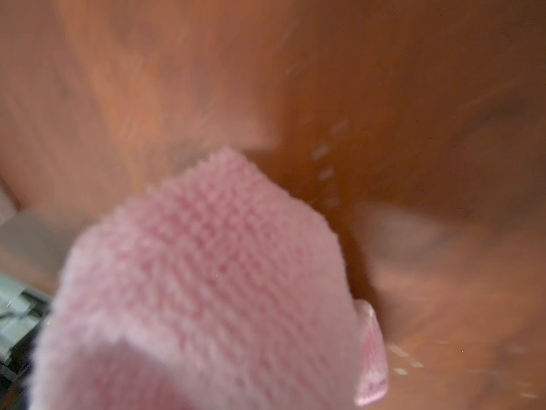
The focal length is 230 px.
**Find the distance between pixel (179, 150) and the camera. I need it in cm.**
9.4 cm

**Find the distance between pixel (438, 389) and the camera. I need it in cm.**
12.5 cm

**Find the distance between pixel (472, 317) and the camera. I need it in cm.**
9.2 cm

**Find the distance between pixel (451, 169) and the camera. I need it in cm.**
6.6 cm

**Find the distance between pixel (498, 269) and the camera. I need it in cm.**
7.8 cm

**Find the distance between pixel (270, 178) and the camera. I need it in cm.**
8.7 cm

